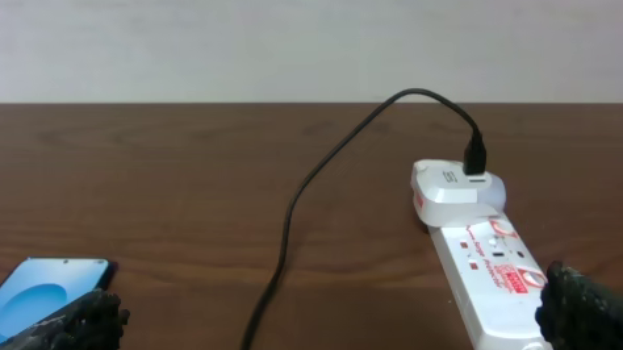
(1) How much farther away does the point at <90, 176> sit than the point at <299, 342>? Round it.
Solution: My estimate is 16 centimeters.
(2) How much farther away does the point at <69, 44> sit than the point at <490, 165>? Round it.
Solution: My estimate is 10 centimeters.
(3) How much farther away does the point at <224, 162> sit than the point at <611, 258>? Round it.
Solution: My estimate is 13 centimeters.
